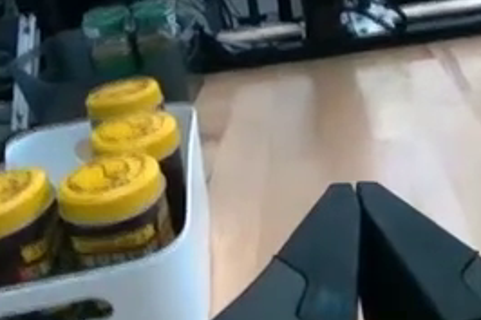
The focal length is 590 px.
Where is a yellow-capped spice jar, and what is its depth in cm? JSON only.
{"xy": [113, 205], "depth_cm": 27.5}
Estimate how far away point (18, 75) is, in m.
0.636
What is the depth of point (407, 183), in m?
0.429
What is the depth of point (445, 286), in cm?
6.7
